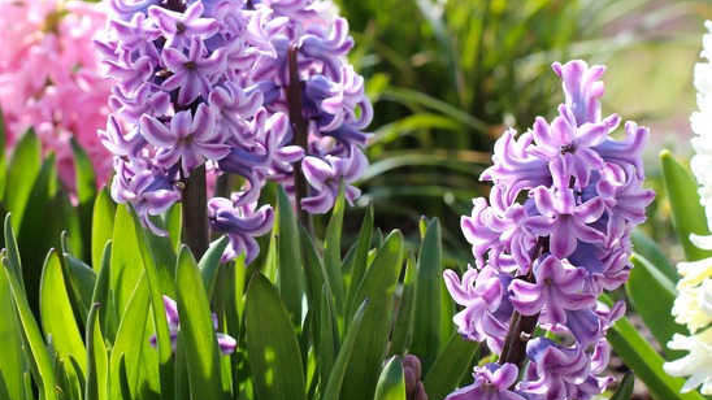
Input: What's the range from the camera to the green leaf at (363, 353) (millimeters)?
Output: Somewhere near 643 millimeters.
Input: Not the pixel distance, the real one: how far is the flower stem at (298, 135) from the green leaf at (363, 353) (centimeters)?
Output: They're about 9.1 centimeters apart.
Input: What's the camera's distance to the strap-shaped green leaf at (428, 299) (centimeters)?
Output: Roughly 69.1 centimeters from the viewpoint.
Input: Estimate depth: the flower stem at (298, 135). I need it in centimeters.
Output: It's roughly 68.0 centimeters from the lens.
